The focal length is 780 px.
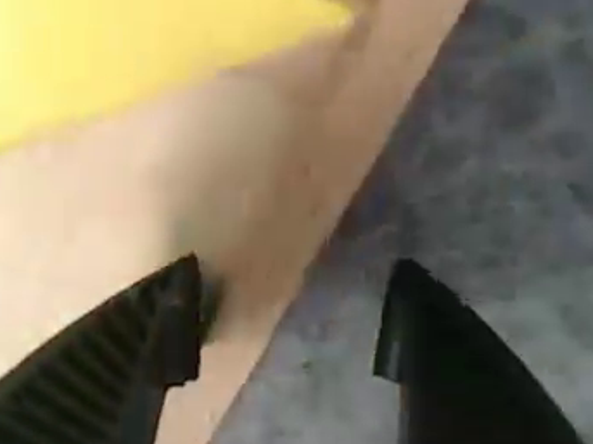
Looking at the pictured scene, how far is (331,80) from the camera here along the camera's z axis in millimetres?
101

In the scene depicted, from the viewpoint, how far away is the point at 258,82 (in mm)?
104

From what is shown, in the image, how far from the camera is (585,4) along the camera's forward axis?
10.1cm

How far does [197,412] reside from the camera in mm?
124

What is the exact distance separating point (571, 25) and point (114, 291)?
0.076m

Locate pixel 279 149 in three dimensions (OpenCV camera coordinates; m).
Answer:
(-0.002, -0.010, 0.109)

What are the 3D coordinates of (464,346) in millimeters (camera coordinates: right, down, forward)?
(22, 16, 105)

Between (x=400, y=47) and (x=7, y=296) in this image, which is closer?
(x=400, y=47)

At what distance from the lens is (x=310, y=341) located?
0.128 metres

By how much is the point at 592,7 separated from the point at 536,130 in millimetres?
18

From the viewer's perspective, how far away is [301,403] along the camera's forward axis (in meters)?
0.135

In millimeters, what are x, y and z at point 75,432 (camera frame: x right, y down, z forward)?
(-25, 24, 89)

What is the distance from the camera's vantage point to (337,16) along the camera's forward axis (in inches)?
3.61

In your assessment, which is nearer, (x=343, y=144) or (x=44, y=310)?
(x=343, y=144)

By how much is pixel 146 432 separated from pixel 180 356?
0.038 ft

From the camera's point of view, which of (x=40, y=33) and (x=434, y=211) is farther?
(x=434, y=211)

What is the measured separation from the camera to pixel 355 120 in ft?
0.326

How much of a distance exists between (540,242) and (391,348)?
29mm

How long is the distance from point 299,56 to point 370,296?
4.2 centimetres

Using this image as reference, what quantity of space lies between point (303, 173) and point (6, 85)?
0.040 m

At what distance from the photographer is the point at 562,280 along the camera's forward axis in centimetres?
12.4
